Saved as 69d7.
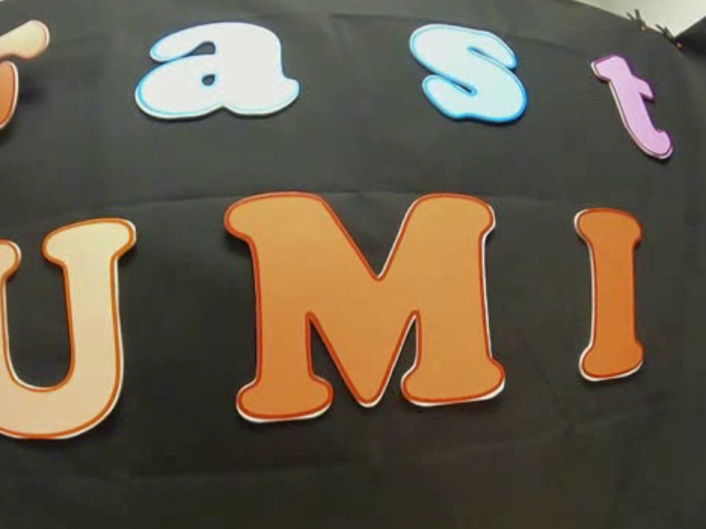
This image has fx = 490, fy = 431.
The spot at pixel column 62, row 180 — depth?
Approx. 57.7 cm
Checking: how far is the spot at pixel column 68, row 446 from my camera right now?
Approx. 49.4 cm
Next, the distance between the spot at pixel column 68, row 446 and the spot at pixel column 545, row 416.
Approx. 68.9 cm
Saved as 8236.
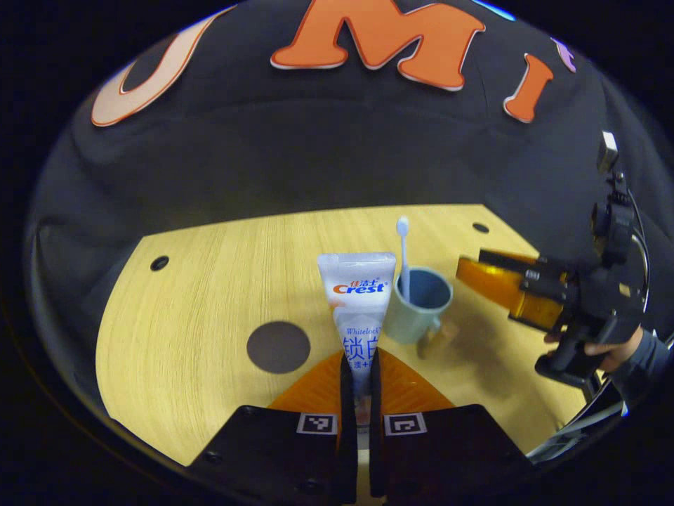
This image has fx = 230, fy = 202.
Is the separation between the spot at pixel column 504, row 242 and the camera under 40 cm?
No
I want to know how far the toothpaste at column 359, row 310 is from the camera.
Approx. 10.4 cm
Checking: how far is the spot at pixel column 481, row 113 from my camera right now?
Approx. 39.3 cm
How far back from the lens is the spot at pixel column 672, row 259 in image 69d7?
Approx. 79.3 cm
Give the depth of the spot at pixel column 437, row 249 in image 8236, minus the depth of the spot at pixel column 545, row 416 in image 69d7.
-18.7 cm
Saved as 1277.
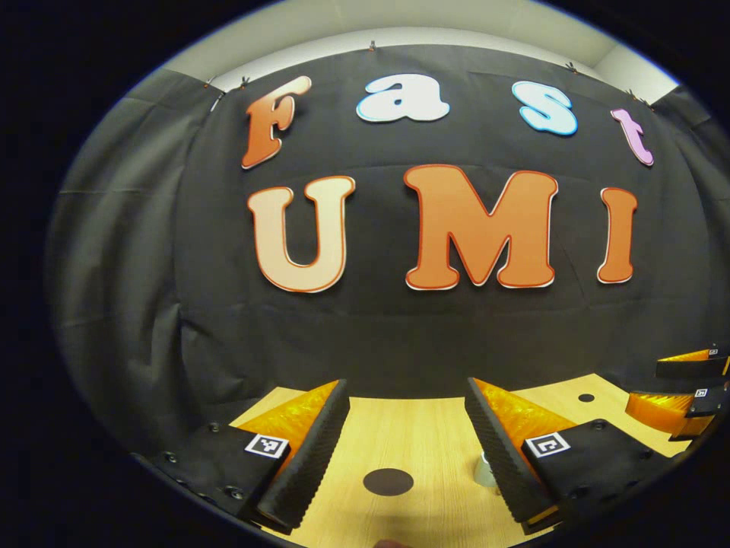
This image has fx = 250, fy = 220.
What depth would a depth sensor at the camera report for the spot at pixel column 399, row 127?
Approx. 27.3 cm
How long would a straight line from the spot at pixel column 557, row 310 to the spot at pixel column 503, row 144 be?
Approx. 27.4 cm
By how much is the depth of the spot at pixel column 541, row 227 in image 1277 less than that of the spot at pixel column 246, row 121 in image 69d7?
41.1 cm
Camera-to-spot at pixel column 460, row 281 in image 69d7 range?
Approx. 66.8 cm
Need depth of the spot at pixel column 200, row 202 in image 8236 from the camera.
Approx. 45.4 cm
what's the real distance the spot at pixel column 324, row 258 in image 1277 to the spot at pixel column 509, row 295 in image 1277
Approx. 25.2 cm
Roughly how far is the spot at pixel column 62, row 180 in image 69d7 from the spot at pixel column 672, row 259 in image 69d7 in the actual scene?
Approx. 103.7 cm
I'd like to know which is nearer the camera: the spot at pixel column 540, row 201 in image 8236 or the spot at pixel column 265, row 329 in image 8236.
The spot at pixel column 265, row 329 in image 8236
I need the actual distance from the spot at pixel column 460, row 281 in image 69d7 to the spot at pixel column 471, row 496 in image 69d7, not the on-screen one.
Approx. 35.3 cm
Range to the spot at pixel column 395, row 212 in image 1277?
Approx. 29.7 cm
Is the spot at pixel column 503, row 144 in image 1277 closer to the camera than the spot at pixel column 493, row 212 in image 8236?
Yes
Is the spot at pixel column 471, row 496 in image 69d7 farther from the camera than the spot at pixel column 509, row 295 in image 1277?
Yes
